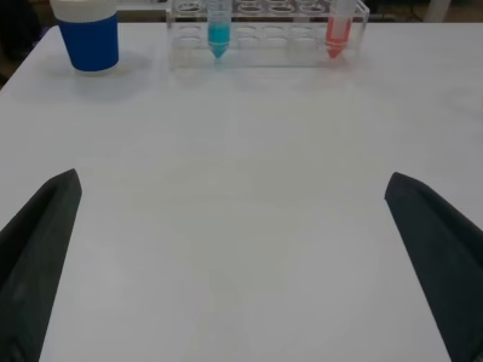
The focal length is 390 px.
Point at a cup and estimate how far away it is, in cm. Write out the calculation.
Position in the image: (84, 3)
Opposite edges: (59, 28), (116, 26)
Apparent size = √((116 − 59)² + (28 − 26)²) = 57 px
Physical size ≈ 6.4 cm
Distance from the camera = focal length × physical size / apparent size = 390 × 6.4 / 57 = 43.8 cm
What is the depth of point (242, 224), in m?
0.305
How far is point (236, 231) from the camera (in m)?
0.300
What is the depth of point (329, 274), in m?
0.271
